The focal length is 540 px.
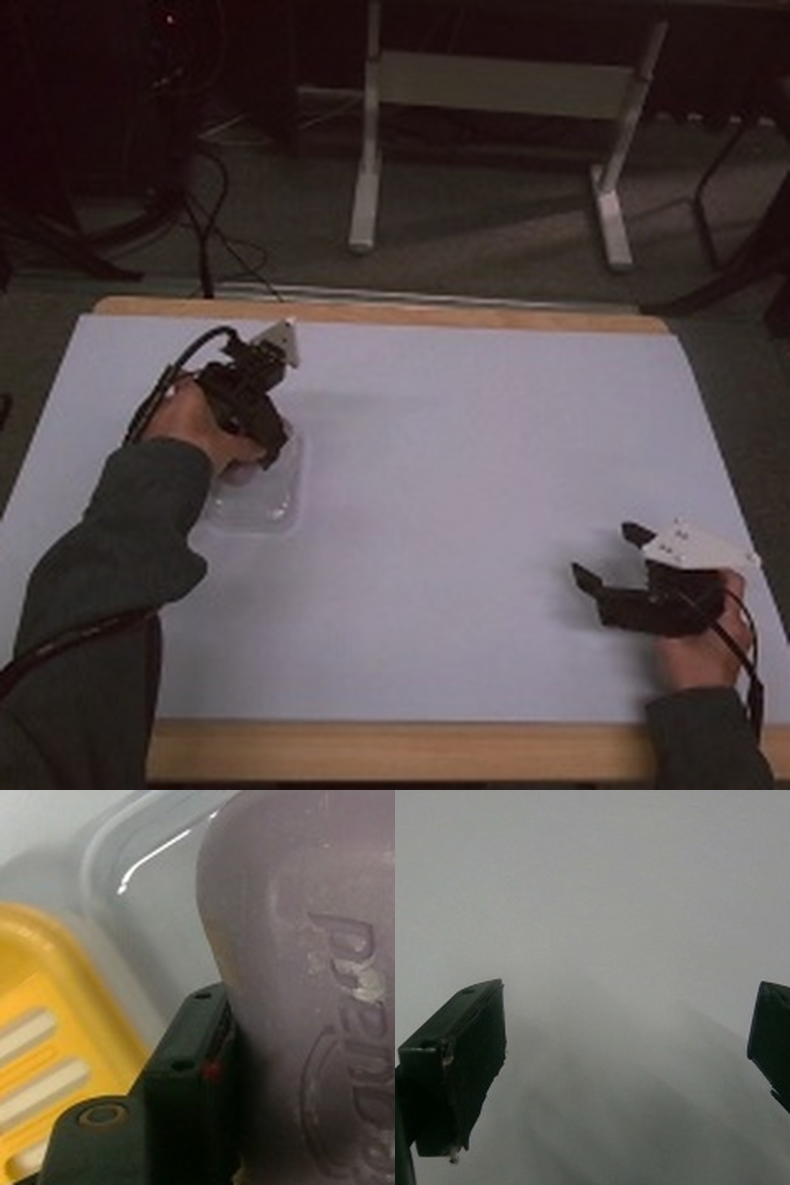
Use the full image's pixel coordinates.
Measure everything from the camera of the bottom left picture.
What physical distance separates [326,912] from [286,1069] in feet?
0.069

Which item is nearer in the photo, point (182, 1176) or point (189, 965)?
point (182, 1176)

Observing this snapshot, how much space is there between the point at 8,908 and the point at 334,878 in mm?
95

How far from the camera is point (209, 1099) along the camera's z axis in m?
0.070

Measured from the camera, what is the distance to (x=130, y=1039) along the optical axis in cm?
13.7

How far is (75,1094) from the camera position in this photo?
0.172 metres

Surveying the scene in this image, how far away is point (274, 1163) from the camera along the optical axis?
7.3 cm

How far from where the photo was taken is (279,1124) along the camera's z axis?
0.072 meters

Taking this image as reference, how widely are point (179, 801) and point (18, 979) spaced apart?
0.068 meters

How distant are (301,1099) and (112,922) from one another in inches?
4.37

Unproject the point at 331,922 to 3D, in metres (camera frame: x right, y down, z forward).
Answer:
(0.016, -0.008, 0.064)

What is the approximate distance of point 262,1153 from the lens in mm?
75

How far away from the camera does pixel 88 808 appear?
164 mm

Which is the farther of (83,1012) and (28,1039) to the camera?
(28,1039)

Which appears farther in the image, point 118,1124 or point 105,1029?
point 105,1029

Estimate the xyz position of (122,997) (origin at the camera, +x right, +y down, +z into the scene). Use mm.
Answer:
(-21, 3, 170)

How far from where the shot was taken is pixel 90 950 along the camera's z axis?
0.559 feet

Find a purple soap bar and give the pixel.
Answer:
(361, 1037)
